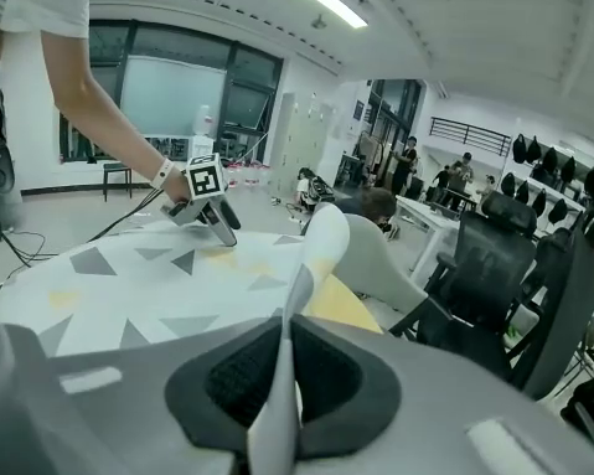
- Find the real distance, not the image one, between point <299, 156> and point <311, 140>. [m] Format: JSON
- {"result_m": 0.35}
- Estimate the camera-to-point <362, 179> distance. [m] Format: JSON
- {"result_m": 4.01}
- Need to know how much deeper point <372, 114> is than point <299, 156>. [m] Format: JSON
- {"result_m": 0.66}
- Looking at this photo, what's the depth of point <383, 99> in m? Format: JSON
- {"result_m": 3.55}
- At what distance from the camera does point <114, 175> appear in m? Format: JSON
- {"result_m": 1.90}
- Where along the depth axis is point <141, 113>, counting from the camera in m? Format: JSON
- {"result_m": 2.06}
